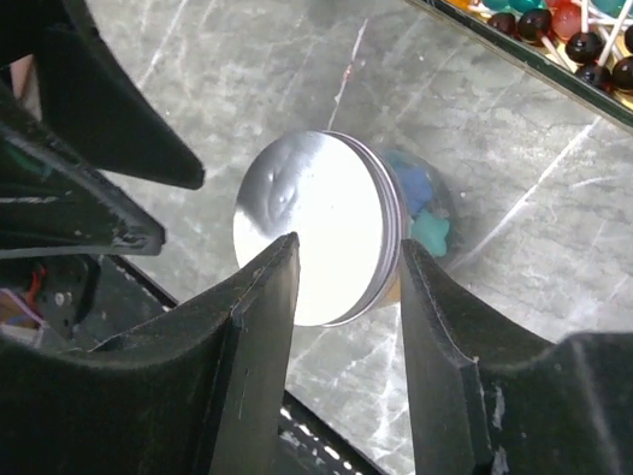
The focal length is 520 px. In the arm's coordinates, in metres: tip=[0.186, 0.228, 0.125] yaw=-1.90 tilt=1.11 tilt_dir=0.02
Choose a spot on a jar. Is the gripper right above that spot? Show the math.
Jar: at (359, 199)
Going straight down, the gripper lands at: (496, 250)
Offset right in the image ~ -0.028 m
Offset up in the image ~ 0.019 m
Image right, in the arm's axes = (cos(yaw), sin(yaw)) = (cos(-1.90), sin(-1.90)) = (-0.323, -0.946)
Image up, in the arm's axes = (-sin(yaw), cos(yaw)) = (0.946, -0.323)
Move = offset right * image right + offset up * image up = -0.028 * (-0.323, -0.946) + 0.019 * (0.946, -0.323) = (0.027, 0.020) m
Target = tip + move = (0.186, 0.228) + (0.027, 0.020) = (0.213, 0.248) m
Distance to move = sqrt(0.027**2 + 0.020**2) = 0.034 m
Lined up (within 0.02 m)? 0.034 >= 0.02, so no
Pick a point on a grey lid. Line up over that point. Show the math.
Grey lid: at (309, 191)
Going straight down, the gripper lands at: (496, 250)
Offset right in the image ~ -0.052 m
Offset up in the image ~ 0.023 m
Image right, in the arm's axes = (cos(yaw), sin(yaw)) = (cos(-1.90), sin(-1.90)) = (-0.323, -0.946)
Image up, in the arm's axes = (-sin(yaw), cos(yaw)) = (0.946, -0.323)
Move = offset right * image right + offset up * image up = -0.052 * (-0.323, -0.946) + 0.023 * (0.946, -0.323) = (0.039, 0.042) m
Target = tip + move = (0.186, 0.228) + (0.039, 0.042) = (0.225, 0.270) m
Distance to move = sqrt(0.039**2 + 0.042**2) = 0.057 m
Lined up to begin with (within 0.02 m)? 0.057 >= 0.02, so no
